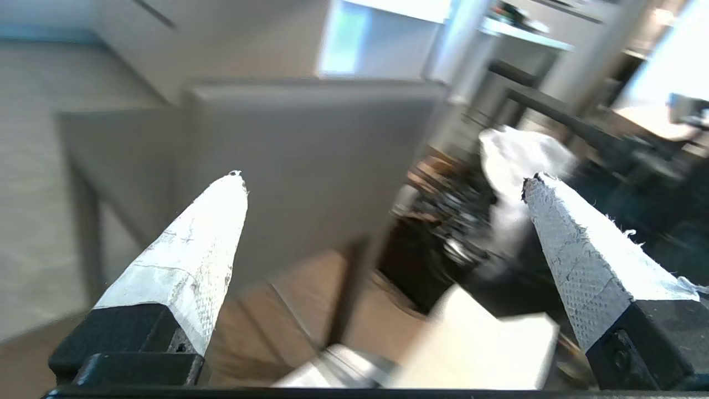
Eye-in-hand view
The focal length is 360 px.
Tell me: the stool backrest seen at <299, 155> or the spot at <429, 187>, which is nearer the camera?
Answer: stool backrest seen at <299, 155>
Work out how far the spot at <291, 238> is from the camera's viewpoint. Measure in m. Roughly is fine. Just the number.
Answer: 0.44
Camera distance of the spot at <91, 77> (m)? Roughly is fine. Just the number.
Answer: 1.79
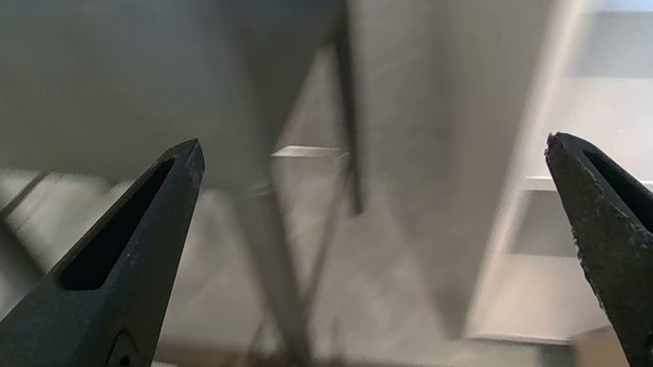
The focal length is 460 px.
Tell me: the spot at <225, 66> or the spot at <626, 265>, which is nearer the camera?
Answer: spot at <626, 265>
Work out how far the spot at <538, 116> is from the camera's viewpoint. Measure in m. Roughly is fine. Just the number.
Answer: 0.36
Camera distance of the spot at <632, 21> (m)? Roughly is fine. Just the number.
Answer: 0.57
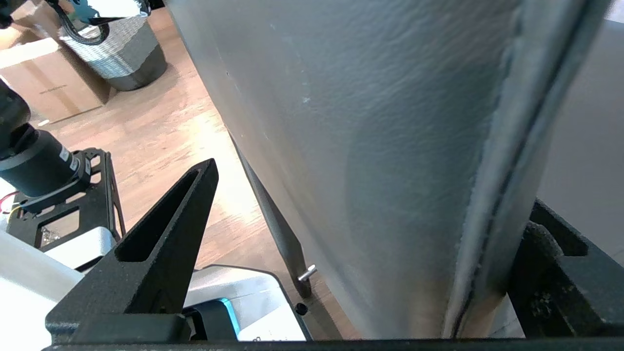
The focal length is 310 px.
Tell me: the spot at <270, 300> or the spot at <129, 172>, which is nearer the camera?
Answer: spot at <270, 300>
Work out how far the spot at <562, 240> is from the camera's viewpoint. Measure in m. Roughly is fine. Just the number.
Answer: 0.08
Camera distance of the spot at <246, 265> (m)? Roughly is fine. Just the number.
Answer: 0.87
